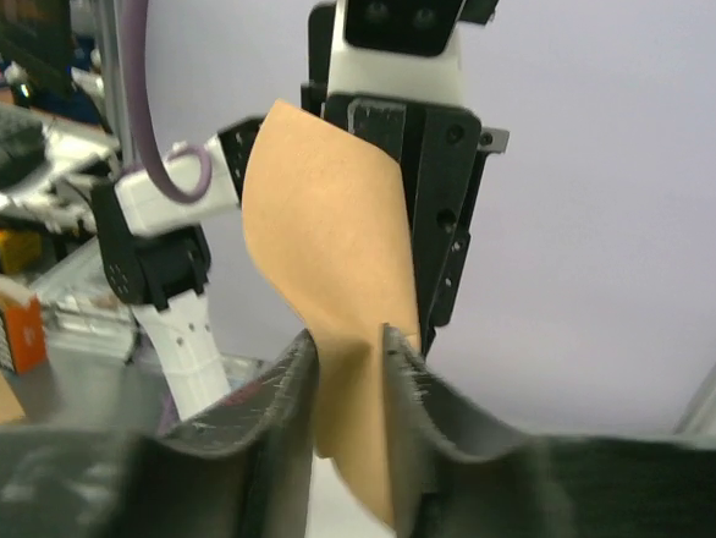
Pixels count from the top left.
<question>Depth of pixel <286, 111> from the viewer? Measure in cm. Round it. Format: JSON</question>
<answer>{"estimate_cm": 15}</answer>
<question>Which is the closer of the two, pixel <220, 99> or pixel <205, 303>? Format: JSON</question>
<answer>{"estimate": "pixel <205, 303>"}</answer>
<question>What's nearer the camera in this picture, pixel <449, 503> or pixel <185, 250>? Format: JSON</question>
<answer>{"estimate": "pixel <449, 503>"}</answer>
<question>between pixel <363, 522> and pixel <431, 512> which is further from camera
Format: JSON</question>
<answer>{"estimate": "pixel <363, 522>"}</answer>
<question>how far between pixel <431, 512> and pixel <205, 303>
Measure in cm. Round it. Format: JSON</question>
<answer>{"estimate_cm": 49}</answer>
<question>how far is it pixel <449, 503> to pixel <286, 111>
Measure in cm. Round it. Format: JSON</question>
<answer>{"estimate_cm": 13}</answer>
